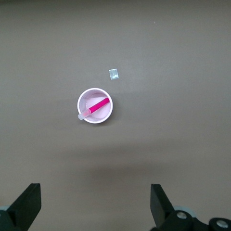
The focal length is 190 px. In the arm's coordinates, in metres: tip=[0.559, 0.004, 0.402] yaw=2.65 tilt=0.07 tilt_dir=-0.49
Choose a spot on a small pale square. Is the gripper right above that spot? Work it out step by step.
Small pale square: at (114, 73)
Spot straight below the gripper: (114, 125)
Gap right in the image ≈ 0.002 m
Gap up in the image ≈ 0.158 m
Image right, in the arm's axes = (cos(yaw), sin(yaw)) = (cos(2.65), sin(2.65)) = (-0.882, 0.472)
Image up, in the arm's axes = (-sin(yaw), cos(yaw)) = (-0.472, -0.882)
Move = gap right * image right + gap up * image up = 0.002 * (-0.882, 0.472) + 0.158 * (-0.472, -0.882) = (-0.076, -0.138) m
New position = tip + move = (0.559, 0.004) + (-0.076, -0.138) = (0.483, -0.134) m
Length of the move = sqrt((-0.076)^2 + (-0.138)^2) = 0.158 m
Lined up (within 0.02 m)? 0.158 >= 0.02, so no
